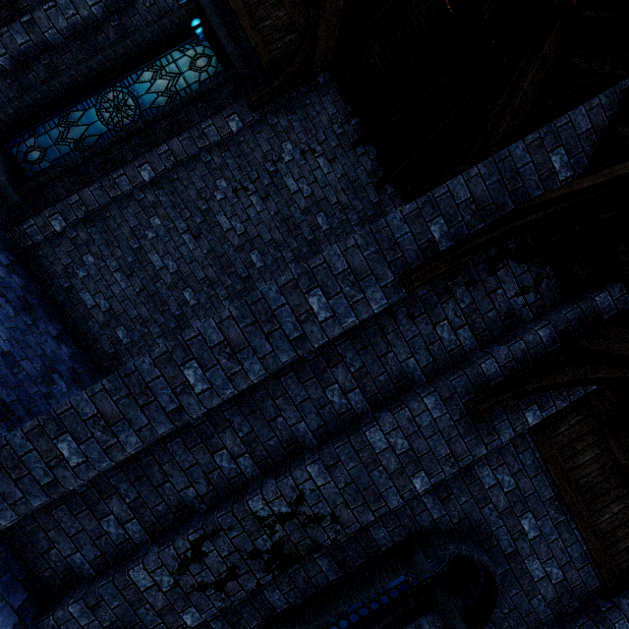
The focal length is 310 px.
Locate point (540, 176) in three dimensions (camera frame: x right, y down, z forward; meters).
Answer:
(2.40, -1.47, 3.34)

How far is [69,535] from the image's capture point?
3621mm

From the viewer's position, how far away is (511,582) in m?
4.10

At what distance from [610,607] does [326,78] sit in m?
9.36

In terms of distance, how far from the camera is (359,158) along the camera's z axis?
639 centimetres

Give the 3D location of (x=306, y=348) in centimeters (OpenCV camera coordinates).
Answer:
(-9, 36, 333)

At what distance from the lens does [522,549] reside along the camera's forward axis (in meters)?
4.07

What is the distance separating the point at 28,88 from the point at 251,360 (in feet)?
24.0

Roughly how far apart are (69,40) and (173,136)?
2.50 m

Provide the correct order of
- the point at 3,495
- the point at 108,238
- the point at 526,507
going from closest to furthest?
the point at 3,495, the point at 526,507, the point at 108,238

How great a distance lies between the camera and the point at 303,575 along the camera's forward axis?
12.7ft

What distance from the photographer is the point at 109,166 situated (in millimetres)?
6246

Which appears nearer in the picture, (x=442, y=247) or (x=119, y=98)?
(x=442, y=247)

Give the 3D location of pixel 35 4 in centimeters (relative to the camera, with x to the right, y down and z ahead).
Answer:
(-522, -581, 589)

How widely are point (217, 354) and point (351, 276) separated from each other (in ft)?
5.28

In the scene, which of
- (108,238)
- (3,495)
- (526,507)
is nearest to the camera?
(3,495)

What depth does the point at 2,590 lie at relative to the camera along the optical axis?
3334mm

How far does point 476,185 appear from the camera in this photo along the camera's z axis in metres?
3.30

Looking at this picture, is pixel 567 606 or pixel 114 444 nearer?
pixel 114 444

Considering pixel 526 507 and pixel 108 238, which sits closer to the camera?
pixel 526 507

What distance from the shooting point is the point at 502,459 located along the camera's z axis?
12.9 ft

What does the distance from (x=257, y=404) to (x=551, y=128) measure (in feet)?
14.3

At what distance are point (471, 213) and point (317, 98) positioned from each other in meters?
4.60
